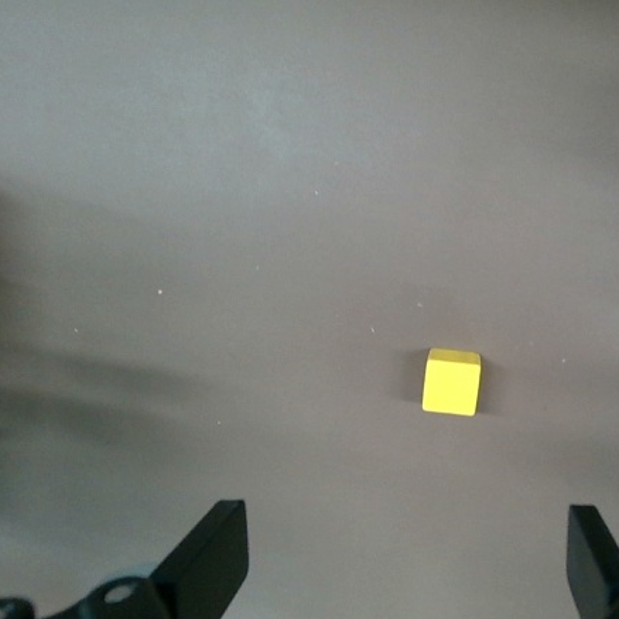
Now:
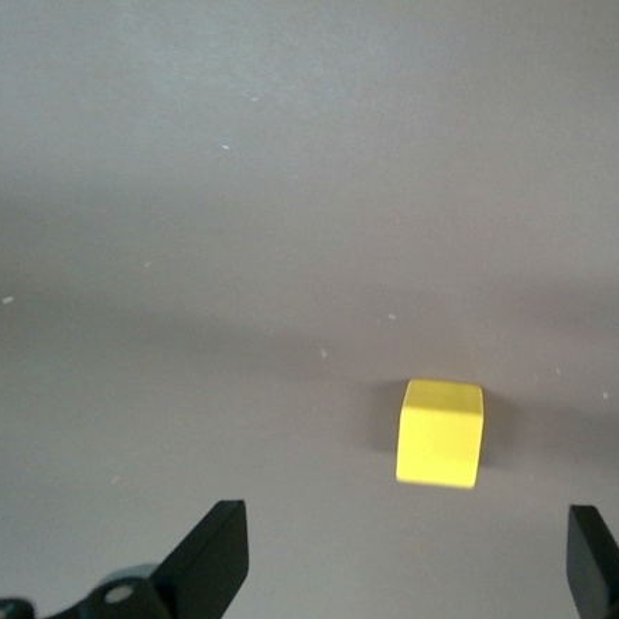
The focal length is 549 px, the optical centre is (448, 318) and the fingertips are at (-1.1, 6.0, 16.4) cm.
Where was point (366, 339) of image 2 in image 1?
[402, 320]
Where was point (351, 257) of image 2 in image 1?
[393, 265]
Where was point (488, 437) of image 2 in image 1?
[483, 389]
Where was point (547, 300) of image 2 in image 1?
[524, 295]
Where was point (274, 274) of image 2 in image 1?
[342, 275]
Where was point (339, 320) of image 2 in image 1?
[384, 306]
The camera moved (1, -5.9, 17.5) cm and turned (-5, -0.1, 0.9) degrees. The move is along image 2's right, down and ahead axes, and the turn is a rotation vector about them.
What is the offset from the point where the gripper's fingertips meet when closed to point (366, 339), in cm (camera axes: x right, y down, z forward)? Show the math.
Same point in image 1: (402, 320)
Lens distortion: small
Without the rotation = (402, 320) rotated by (5, 0.1, -0.9) degrees = (402, 273)
Disparity in y = 273 - 339 = -66 px
Pixels from centre = 273 - 318 = -45 px
Depth = (focal length * move down - pixels from centre * move ahead) / disparity = (549 * (-5.9) - (-45) * 17.5) / (-66) = (-3239.1 - (-787.5)) / (-66) = -2451.6 / (-66) = 37.1 cm
Right of the camera = (x - centre x) * depth / focal length = (366 - 448) * 37.1 / 549 = -5.5 cm
Down from the camera = (y - centre y) * depth / focal length = (339 - 318) * 37.1 / 549 = 1.4 cm
From the fingertips = (right, down, depth) - fingertips = (-5.5, 1.4, 37.1) - (-1.1, 6.0, 16.4) = (-4.4, -4.6, 20.7) cm
Would closing now pinch that exact spot? no
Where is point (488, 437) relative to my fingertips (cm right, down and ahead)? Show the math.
Same point in image 1: (483, 389)
Lens distortion: small
Without the rotation = (483, 389) rotated by (5, 0.1, -0.9) degrees = (484, 340)
Disparity in y = 340 - 437 = -97 px
Pixels from centre = 340 - 318 = 22 px
Depth = (focal length * move down - pixels from centre * move ahead) / disparity = (549 * (-5.9) - 22 * 17.5) / (-97) = (-3239.1 - 385) / (-97) = -3624.1 / (-97) = 37.4 cm
Right of the camera = (x - centre x) * depth / focal length = (488 - 448) * 37.4 / 549 = 2.7 cm
Down from the camera = (y - centre y) * depth / focal length = (437 - 318) * 37.4 / 549 = 8.1 cm
From the fingertips = (right, down, depth) - fingertips = (2.7, 8.1, 37.4) - (-1.1, 6.0, 16.4) = (3.8, 2.1, 21.0) cm
Would closing now pinch that exact spot? no
